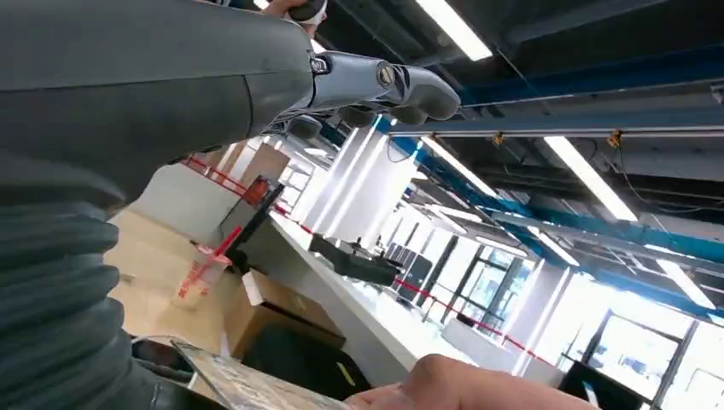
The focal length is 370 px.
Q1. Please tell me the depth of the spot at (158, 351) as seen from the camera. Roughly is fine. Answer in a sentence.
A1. The camera sees the spot at (158, 351) at a depth of 59 centimeters.

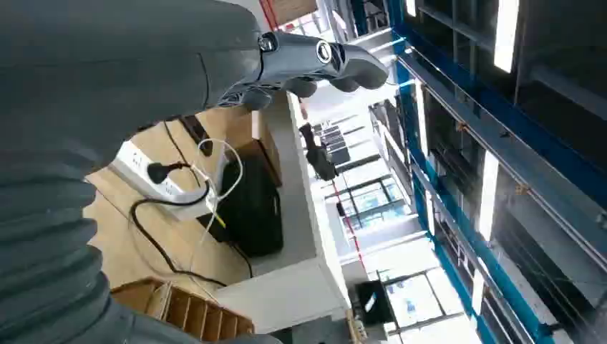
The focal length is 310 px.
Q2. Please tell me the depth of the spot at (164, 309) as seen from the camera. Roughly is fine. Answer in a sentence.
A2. The camera sees the spot at (164, 309) at a depth of 37 centimeters.

